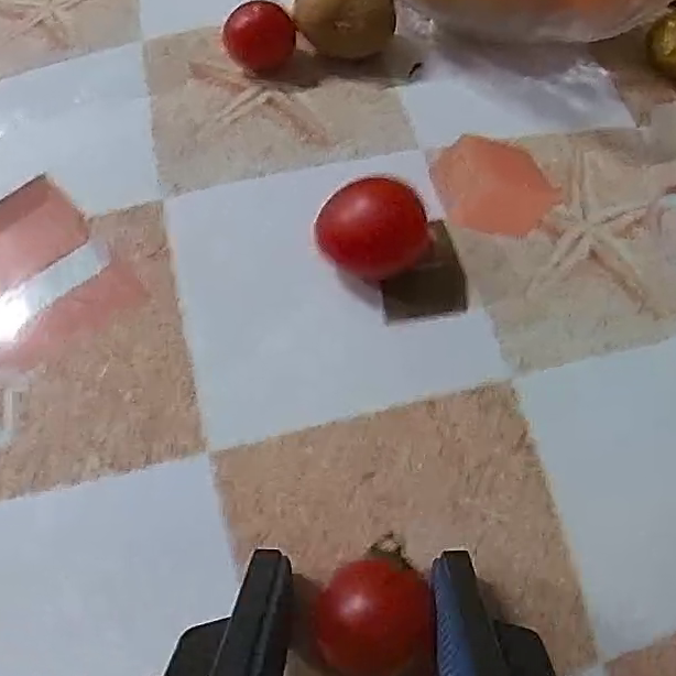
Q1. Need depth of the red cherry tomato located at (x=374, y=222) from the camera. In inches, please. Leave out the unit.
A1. 5.3

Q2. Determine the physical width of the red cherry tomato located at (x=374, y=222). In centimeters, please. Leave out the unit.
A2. 2.3

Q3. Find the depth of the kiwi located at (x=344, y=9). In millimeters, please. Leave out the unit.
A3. 155

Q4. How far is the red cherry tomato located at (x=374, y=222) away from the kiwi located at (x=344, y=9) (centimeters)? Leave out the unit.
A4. 6.8

